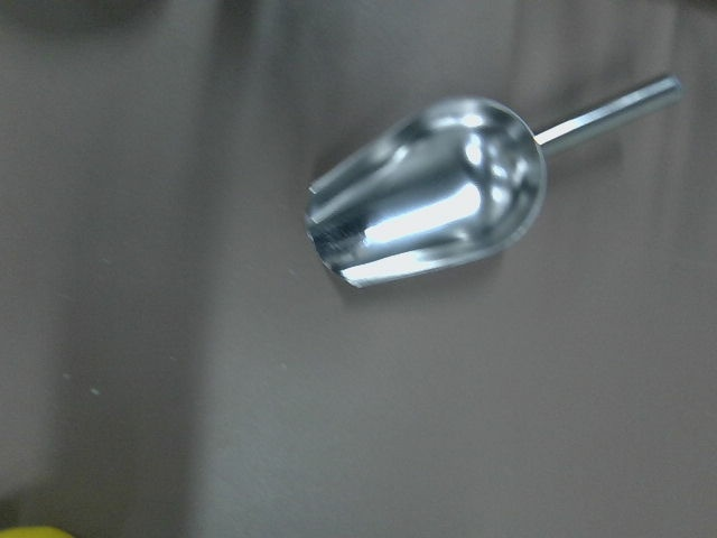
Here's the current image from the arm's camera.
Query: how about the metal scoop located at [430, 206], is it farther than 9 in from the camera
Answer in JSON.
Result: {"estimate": true}
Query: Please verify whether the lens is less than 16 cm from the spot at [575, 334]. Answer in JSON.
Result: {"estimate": false}
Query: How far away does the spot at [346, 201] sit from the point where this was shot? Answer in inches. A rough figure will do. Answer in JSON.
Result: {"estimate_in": 13}
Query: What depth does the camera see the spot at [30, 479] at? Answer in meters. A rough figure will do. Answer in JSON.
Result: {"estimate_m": 0.32}
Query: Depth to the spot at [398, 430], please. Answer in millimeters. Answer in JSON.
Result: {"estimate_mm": 353}
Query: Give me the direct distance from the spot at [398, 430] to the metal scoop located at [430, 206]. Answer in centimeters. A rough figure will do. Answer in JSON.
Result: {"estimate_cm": 15}
